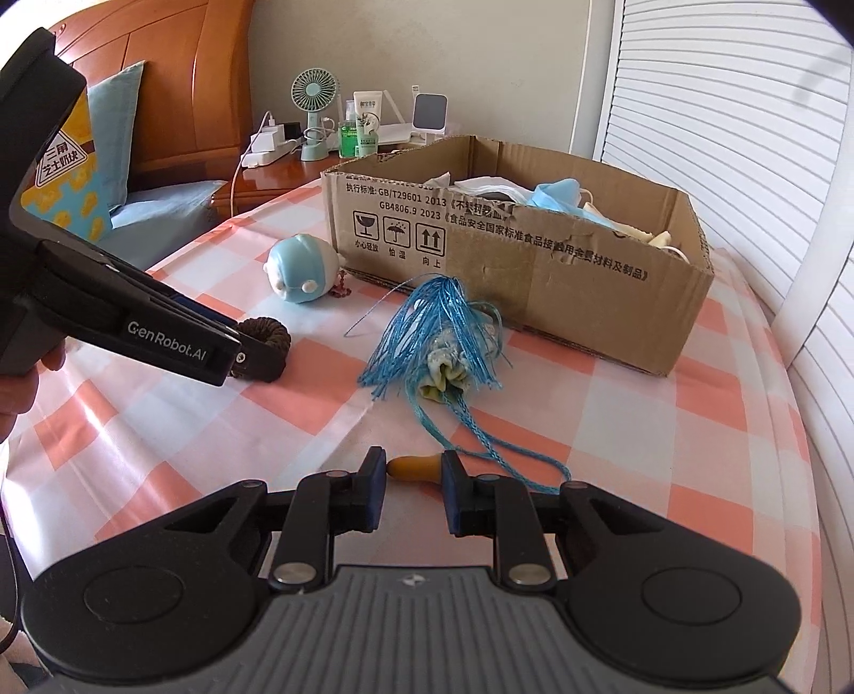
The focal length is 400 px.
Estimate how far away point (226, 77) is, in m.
0.621
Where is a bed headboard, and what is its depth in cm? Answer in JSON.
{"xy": [194, 111], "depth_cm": 66.5}
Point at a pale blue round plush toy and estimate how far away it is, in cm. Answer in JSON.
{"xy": [300, 266], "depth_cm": 23.9}
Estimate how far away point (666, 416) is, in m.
0.192
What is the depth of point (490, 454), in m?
0.178
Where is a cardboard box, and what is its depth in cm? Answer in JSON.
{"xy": [559, 275], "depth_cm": 20.7}
